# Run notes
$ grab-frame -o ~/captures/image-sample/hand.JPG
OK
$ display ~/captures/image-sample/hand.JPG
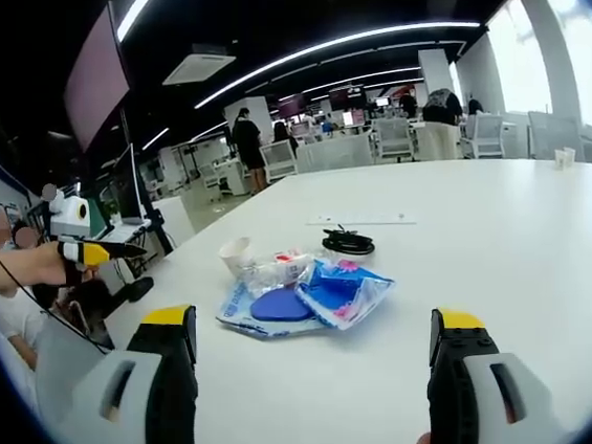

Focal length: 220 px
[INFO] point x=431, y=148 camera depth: 2.16 m
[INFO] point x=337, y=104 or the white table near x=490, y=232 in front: the white table near x=490, y=232
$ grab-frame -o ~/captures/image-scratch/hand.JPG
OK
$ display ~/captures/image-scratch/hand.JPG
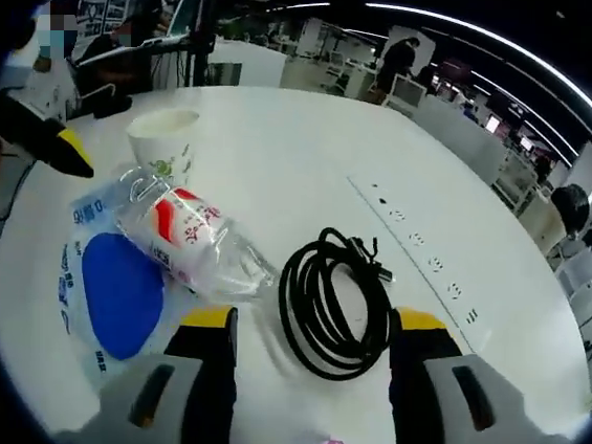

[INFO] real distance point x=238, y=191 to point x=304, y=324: 0.17 m
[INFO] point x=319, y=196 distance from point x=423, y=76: 2.94 m
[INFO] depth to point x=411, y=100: 2.09 m
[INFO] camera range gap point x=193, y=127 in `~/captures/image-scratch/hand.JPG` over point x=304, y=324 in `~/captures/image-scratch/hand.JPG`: 0.04 m
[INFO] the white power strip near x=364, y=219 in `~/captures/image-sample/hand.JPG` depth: 0.55 m
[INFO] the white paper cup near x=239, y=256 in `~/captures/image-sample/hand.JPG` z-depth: 0.39 m
